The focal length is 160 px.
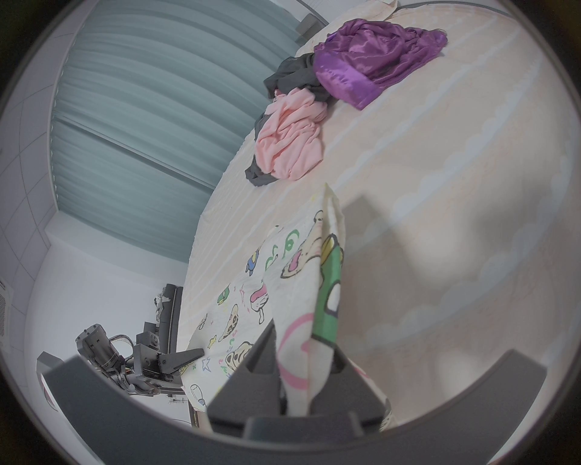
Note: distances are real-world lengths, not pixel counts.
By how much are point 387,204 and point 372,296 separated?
0.078 metres

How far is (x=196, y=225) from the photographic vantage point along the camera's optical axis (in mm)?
1843

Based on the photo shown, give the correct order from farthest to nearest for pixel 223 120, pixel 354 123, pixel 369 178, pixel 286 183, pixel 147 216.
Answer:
pixel 147 216 → pixel 223 120 → pixel 286 183 → pixel 354 123 → pixel 369 178

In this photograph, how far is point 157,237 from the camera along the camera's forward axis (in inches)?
71.72

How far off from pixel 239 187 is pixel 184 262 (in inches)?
98.09

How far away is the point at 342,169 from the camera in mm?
179

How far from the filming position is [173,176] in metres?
1.332

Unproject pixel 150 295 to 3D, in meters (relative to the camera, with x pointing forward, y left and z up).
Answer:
(1.918, 2.277, -1.012)

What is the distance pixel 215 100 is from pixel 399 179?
1499 mm

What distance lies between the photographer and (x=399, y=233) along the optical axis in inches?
4.21

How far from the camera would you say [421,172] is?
10.3cm

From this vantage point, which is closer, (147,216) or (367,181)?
(367,181)

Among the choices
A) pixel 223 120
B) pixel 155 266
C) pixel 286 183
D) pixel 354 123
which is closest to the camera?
pixel 354 123

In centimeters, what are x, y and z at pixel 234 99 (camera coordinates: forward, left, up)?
(98.8, 44.9, 108.1)

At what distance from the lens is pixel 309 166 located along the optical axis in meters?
0.226

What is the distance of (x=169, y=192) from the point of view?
1.430 meters

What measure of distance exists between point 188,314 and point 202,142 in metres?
1.368

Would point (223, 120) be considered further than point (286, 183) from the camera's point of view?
Yes

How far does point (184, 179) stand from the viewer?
1.383 metres

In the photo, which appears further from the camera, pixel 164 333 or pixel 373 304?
pixel 164 333

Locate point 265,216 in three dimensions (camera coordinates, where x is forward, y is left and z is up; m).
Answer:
(0.294, 0.046, 0.032)

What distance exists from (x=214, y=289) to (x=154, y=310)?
264.1 centimetres

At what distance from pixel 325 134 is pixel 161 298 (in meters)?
2.810
